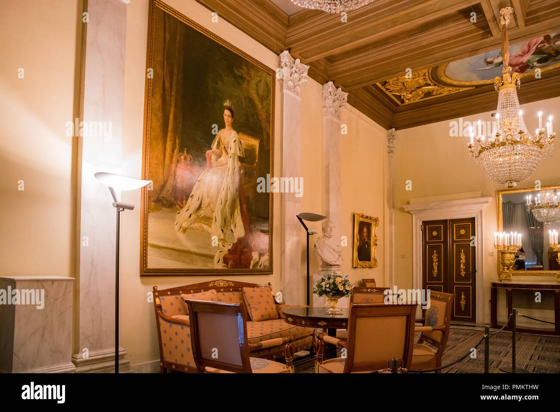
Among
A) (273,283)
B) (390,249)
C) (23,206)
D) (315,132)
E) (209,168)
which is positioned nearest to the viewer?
(23,206)

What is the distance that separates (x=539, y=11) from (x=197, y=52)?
564 centimetres

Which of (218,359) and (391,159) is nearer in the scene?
(218,359)

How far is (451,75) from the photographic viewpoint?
941 cm

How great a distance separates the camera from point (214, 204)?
5.96m

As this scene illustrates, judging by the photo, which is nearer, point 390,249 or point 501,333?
point 501,333

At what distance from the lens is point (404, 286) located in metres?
11.2

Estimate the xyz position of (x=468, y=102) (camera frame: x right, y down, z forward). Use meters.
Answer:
(4.94, -2.72, 10.52)

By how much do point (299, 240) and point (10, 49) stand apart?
5.24 meters

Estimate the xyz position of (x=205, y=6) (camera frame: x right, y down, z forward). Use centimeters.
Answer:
(-113, -305, 614)

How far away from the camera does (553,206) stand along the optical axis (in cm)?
905

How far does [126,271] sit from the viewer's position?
15.5 ft

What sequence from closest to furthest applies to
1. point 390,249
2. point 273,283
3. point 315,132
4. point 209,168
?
point 209,168, point 273,283, point 315,132, point 390,249

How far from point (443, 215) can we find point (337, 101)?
14.3 feet

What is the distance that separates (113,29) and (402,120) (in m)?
8.95

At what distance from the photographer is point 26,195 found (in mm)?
3865

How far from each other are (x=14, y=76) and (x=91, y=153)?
98 centimetres

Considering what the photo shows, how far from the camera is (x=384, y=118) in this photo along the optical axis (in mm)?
11461

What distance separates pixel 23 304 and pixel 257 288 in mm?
3422

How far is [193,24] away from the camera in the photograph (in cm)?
582

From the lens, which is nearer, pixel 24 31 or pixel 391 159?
pixel 24 31

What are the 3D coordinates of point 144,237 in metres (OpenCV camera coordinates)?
(-1.67, 0.39, 4.95)

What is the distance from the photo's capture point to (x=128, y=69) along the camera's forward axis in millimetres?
4934
